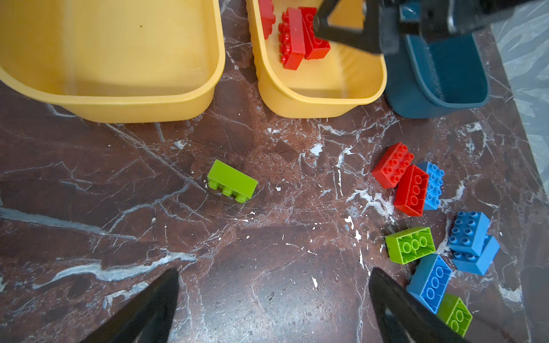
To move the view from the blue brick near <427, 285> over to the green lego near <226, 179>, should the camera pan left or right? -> left
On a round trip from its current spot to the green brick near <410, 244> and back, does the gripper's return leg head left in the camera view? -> yes
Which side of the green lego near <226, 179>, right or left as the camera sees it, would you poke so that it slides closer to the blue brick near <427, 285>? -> left
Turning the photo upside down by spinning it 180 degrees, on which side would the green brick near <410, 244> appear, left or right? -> left
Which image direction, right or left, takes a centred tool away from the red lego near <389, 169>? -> left
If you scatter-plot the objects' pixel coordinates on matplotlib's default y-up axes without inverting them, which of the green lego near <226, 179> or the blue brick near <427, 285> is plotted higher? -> the blue brick
